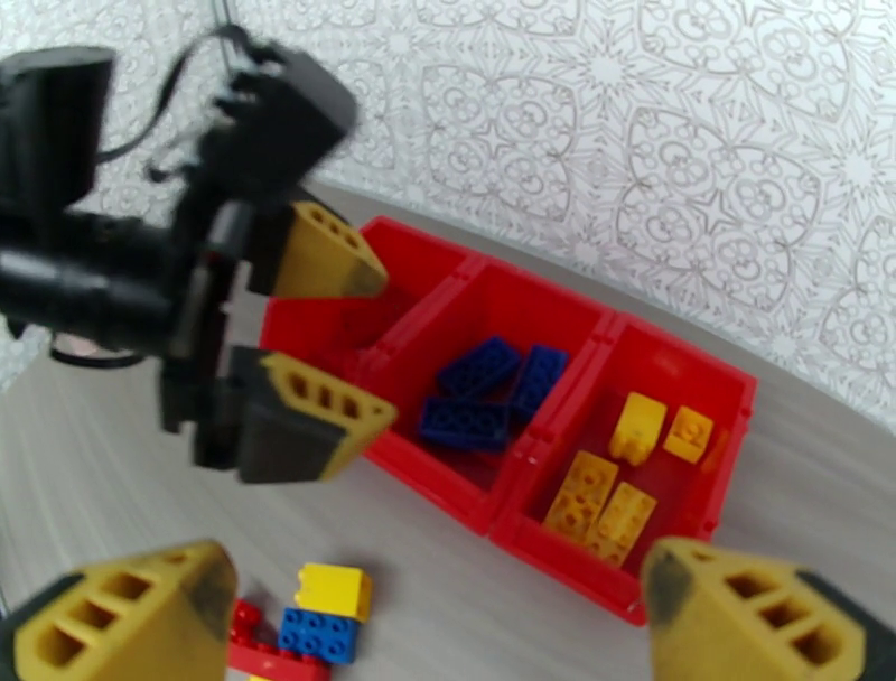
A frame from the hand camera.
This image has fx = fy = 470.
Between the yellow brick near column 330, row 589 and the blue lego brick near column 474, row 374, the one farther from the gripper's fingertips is the blue lego brick.
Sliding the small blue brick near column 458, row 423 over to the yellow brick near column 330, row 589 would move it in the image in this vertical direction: down.
